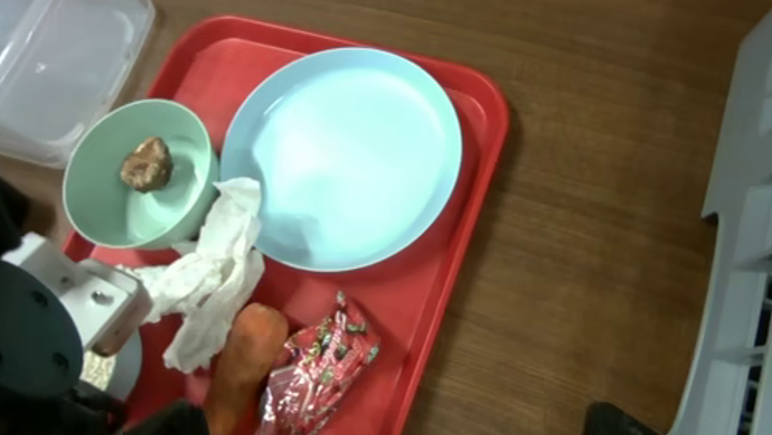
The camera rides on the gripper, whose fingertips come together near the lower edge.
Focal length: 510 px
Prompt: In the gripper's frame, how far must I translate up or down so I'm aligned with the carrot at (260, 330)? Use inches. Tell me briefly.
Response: It's 4.7in down in the gripper's frame.

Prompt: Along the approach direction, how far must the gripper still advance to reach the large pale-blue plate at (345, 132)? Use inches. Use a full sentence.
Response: Along where the gripper points, the separation between its tips and the large pale-blue plate at (345, 132) is 13.0in.

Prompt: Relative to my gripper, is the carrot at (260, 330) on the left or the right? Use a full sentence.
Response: Aligning the TCP with the carrot at (260, 330) requires a shift to the left.

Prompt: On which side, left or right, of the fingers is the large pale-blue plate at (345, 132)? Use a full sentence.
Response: The lateral correction needed for the large pale-blue plate at (345, 132) is to the left.

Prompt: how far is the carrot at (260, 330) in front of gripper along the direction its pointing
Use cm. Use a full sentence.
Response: For the fingertips to be even with the carrot at (260, 330), the arm must advance 20.4cm.

